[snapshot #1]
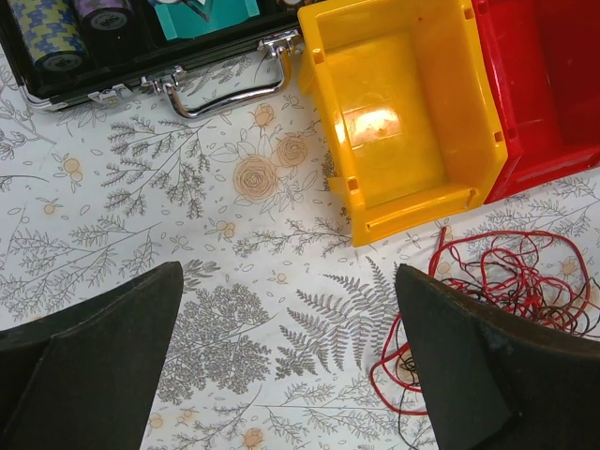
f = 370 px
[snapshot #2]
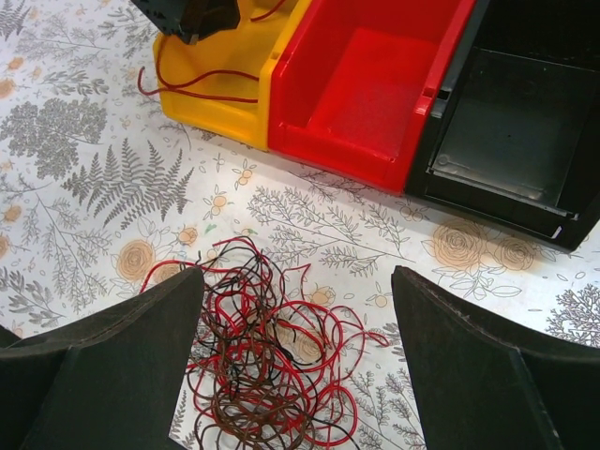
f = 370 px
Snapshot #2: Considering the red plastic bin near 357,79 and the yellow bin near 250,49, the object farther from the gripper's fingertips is the yellow bin.
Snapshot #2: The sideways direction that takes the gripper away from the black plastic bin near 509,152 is left.
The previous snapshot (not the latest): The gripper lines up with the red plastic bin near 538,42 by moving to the right.
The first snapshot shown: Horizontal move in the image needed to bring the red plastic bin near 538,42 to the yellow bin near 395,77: left.
